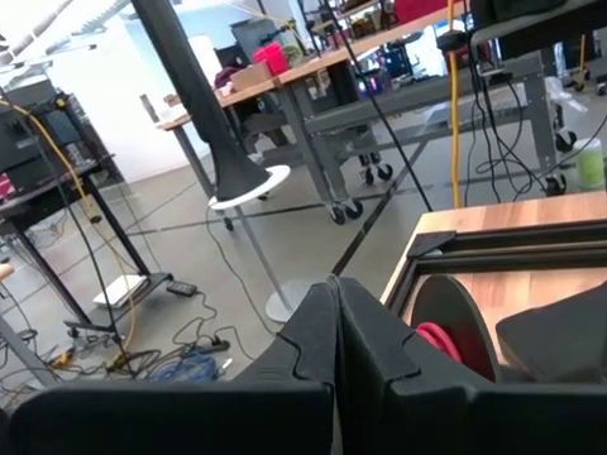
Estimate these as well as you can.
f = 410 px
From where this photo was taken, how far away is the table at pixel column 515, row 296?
~0.47 m
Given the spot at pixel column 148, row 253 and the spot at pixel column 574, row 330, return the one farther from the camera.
The spot at pixel column 148, row 253
